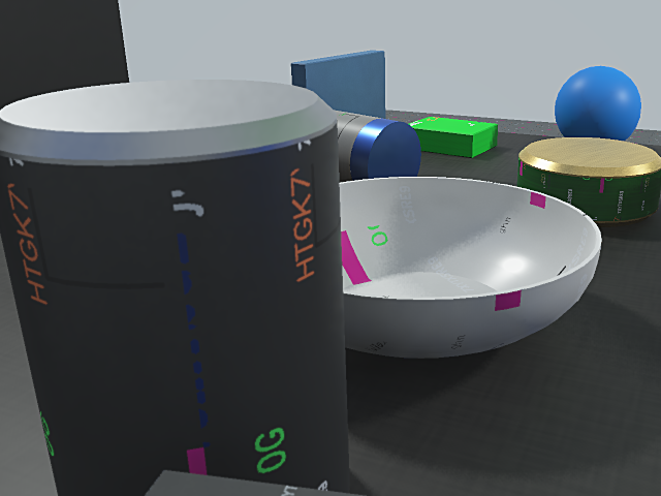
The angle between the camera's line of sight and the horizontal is 21°.
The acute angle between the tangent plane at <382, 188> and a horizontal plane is 85°.
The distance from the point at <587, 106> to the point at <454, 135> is 102 mm.
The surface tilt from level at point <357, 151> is 68°.
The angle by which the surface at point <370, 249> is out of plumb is 55°.
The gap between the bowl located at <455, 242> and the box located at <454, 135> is 206 mm.
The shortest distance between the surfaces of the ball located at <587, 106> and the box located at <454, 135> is 46 mm.
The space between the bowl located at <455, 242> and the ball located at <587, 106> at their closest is 228 mm.
